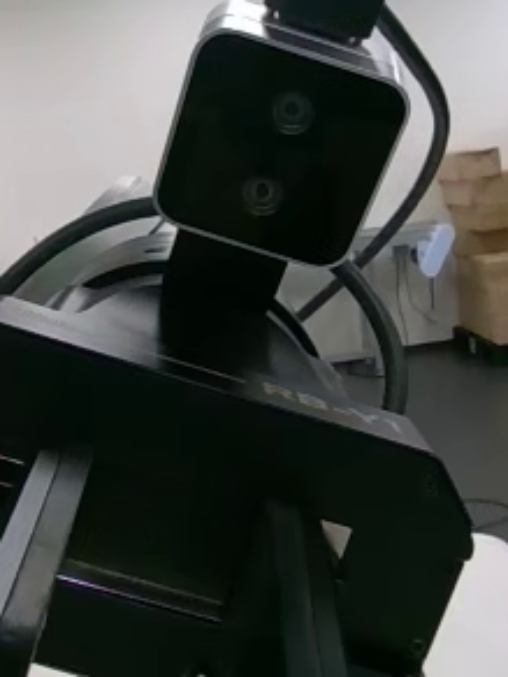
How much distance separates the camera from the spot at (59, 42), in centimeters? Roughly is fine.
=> Close to 468 centimeters.
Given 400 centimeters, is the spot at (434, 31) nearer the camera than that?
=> nope
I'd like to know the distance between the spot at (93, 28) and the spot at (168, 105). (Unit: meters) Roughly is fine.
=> I get 0.56 meters.
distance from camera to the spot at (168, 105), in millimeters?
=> Depth: 4766 millimeters.
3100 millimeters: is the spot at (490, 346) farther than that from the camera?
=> yep
